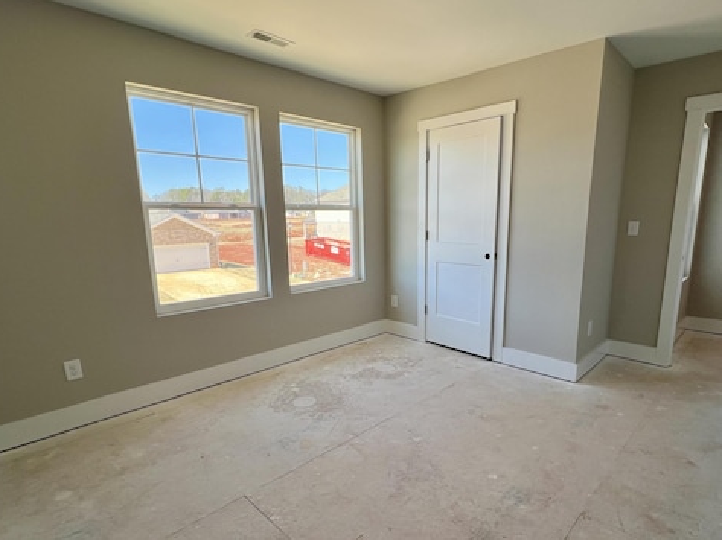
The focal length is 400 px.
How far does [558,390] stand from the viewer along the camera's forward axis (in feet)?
9.15

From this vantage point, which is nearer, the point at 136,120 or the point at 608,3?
the point at 608,3

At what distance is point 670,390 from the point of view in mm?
2699

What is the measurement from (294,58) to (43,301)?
91.5 inches

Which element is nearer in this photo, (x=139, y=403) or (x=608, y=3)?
(x=608, y=3)

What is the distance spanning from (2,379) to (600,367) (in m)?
4.12

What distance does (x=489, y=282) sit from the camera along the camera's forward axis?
3.39m

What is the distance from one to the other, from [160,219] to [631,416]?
341 cm

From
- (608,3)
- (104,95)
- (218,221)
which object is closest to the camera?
(608,3)

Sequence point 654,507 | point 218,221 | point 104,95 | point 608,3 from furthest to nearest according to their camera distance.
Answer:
point 218,221 → point 104,95 → point 608,3 → point 654,507

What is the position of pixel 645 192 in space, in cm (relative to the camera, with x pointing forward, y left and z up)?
(317, -238, 64)

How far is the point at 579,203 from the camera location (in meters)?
2.82

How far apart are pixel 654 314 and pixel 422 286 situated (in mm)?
2048

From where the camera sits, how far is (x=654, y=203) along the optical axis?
3125mm

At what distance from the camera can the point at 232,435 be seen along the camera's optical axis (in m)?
2.40

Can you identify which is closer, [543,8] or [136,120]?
[543,8]

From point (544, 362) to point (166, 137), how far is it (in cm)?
326

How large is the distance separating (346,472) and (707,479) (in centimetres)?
180

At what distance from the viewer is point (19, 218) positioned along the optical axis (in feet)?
7.74

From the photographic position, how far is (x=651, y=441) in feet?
6.85

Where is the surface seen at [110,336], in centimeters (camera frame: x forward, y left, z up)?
(267, 159, -45)

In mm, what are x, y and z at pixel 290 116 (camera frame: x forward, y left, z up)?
(3468, 562, 1260)

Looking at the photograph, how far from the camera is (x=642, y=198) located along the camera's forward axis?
319 cm
